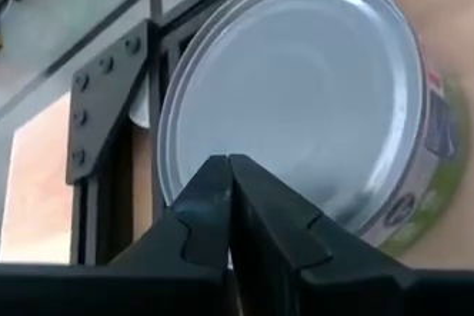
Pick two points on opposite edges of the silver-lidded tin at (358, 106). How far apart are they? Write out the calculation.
Real size: about 8.1 cm
Edge pixels: (176, 69), (457, 127)
Size in pixels = sqrt((457 - 176)^2 + (127 - 69)^2) = 287 px
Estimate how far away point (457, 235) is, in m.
0.109
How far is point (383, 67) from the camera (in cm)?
9.9
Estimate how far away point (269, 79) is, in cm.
12.1
